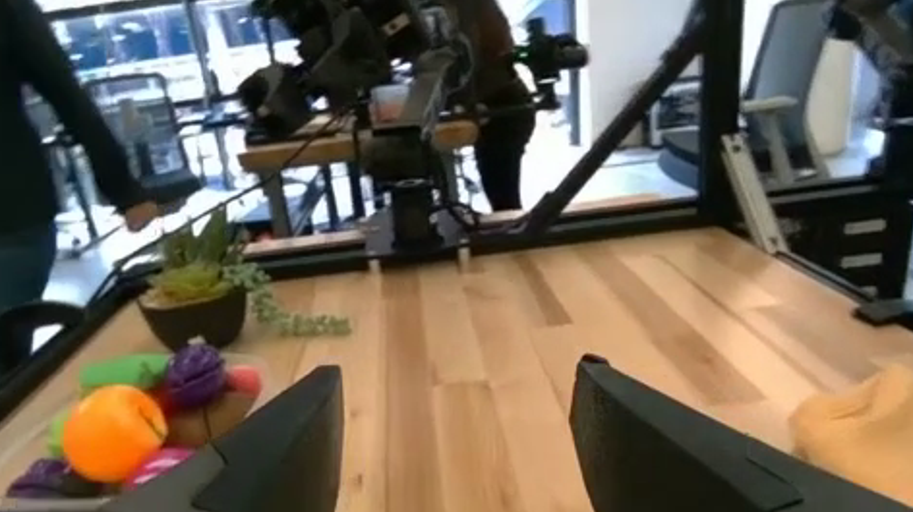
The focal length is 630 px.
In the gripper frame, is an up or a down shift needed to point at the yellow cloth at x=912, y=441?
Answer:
It's down in the gripper's frame.
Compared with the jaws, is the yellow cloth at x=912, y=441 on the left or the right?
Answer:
From what I can see, right.
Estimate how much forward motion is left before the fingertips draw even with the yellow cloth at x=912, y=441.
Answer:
That'd be 179mm.
